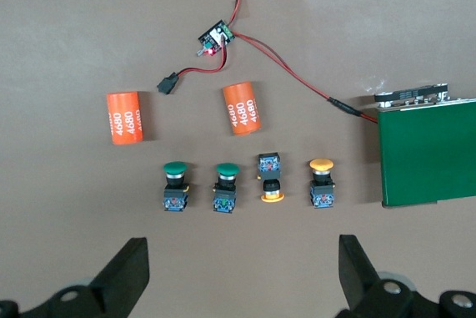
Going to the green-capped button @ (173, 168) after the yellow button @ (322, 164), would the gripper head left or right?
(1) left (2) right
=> 1
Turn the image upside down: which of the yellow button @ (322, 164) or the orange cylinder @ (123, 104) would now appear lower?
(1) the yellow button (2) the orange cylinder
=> 2
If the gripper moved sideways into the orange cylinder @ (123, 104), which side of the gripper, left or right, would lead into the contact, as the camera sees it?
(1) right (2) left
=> 2
